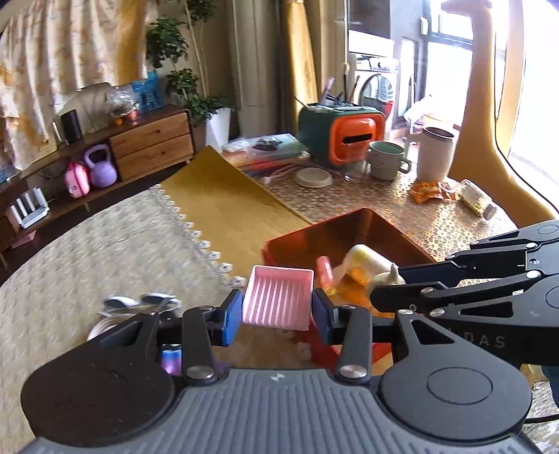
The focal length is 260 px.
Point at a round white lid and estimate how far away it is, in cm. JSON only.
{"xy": [311, 177], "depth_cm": 58.2}
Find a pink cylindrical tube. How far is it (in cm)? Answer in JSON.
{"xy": [325, 275], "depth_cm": 33.7}
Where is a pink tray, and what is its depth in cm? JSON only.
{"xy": [278, 293], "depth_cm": 15.8}
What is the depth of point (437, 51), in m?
1.891
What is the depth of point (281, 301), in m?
0.154
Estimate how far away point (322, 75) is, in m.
1.474
